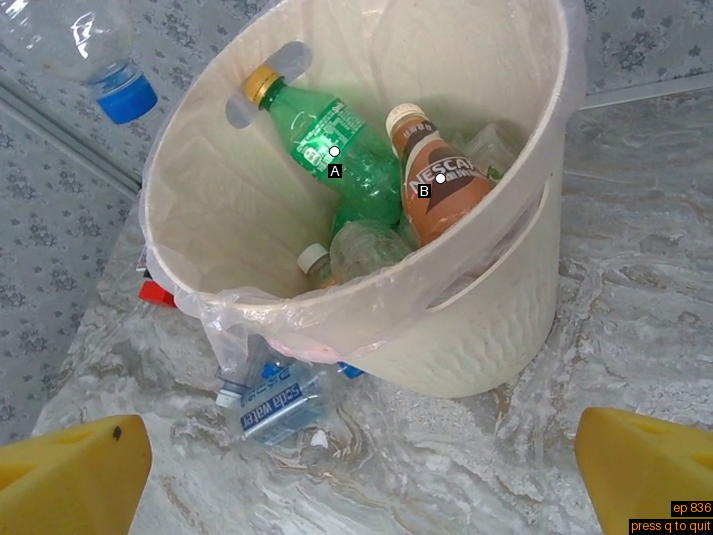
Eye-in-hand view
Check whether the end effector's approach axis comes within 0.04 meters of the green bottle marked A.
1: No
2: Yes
2: Yes
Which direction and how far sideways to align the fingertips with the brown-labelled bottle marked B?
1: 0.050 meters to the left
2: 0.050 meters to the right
2: 0.050 meters to the right
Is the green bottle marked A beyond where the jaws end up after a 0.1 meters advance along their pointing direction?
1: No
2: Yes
2: Yes
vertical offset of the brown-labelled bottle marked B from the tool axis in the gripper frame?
0.007 meters up
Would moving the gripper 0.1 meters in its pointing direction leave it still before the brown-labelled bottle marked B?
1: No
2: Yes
2: Yes
